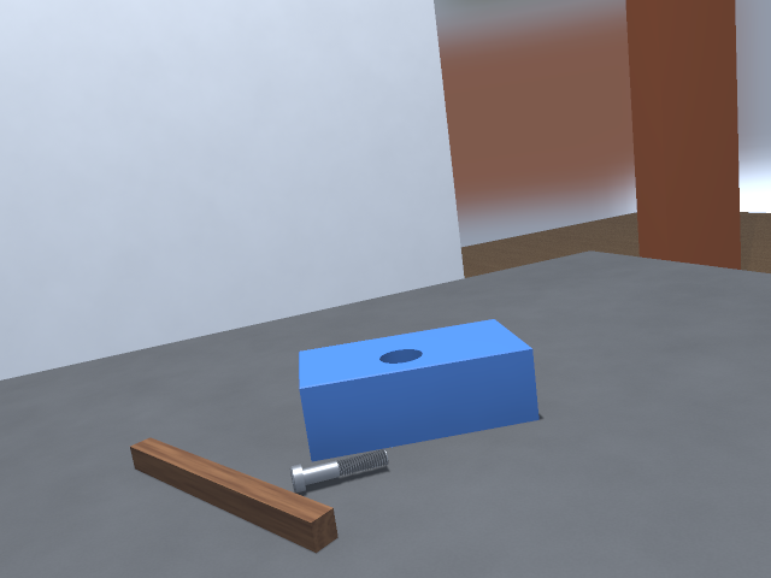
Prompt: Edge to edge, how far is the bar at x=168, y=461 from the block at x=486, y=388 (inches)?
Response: 1.2

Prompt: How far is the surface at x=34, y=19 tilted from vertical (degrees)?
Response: 0

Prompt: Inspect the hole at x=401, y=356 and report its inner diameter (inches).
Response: 0.7

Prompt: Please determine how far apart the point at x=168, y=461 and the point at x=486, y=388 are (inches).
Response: 4.9

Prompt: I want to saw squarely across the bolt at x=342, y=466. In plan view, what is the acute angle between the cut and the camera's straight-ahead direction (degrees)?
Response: 15

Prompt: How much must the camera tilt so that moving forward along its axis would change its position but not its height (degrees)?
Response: 12

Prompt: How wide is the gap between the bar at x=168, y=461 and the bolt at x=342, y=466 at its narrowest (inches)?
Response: 0.4

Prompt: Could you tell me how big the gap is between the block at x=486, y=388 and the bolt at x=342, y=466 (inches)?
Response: 0.6

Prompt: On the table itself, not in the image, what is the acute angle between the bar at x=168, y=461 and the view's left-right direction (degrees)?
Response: 42

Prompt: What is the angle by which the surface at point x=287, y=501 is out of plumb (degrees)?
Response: 90

